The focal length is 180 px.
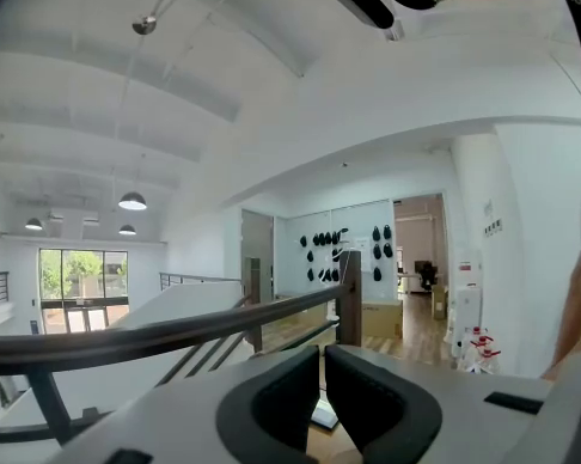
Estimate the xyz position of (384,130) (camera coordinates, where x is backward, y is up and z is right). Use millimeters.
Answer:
(-1222, 811, 695)

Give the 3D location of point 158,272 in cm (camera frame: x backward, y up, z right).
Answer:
(-574.6, -127.1, -474.0)

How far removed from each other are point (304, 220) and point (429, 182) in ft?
8.602

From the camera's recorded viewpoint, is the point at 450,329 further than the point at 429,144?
No

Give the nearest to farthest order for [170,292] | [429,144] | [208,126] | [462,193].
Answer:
1. [170,292]
2. [462,193]
3. [429,144]
4. [208,126]

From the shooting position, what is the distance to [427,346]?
167.6cm

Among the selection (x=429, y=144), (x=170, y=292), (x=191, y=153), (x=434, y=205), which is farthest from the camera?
(x=434, y=205)

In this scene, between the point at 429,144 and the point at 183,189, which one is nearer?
the point at 429,144

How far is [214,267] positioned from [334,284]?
2.288m

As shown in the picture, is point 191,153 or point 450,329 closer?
point 450,329

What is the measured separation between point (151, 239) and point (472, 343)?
7.441 meters

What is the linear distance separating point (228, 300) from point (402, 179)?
131.21 inches

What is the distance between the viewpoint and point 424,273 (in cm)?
478.3

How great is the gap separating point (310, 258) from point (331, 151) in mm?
2645

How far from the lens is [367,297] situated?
2.926m

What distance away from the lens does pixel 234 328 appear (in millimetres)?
541

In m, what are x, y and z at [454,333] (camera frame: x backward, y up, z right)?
(-1.325, -1.097, 1.830)

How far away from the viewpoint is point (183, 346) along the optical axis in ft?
1.370

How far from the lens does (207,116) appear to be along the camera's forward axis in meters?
2.813

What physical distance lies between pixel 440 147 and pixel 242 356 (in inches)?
172.69

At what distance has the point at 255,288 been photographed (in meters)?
2.171

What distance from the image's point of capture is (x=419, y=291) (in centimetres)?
488.6

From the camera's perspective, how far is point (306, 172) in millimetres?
1892
